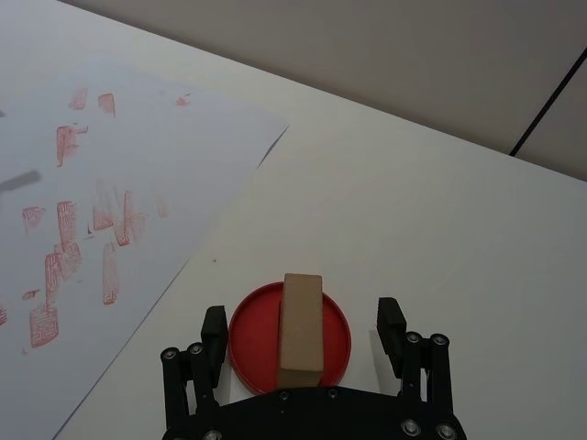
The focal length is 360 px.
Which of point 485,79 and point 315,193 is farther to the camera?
point 485,79

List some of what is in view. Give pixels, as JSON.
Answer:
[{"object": "wooden stamp", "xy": [302, 319]}]

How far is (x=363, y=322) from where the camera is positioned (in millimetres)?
213

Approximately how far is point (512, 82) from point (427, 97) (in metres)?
0.071

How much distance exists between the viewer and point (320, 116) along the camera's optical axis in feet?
1.074

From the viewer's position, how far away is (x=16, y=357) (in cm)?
18.1

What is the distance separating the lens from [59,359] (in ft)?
0.600

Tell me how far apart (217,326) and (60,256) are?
4.78 inches

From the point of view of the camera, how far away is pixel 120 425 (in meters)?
0.168

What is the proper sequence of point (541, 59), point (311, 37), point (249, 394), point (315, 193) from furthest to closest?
1. point (311, 37)
2. point (541, 59)
3. point (315, 193)
4. point (249, 394)

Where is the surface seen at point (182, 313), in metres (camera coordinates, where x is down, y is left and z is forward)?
(0.053, 0.064, 0.204)

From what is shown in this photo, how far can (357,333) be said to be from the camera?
20.9cm

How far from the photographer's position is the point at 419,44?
0.322 metres

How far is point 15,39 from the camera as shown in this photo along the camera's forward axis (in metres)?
0.333

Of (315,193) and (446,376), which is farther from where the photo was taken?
(315,193)

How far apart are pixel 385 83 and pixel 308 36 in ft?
0.291

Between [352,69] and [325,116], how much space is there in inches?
2.74

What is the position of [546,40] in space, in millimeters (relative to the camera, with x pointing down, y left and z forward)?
(-145, -203, 289)
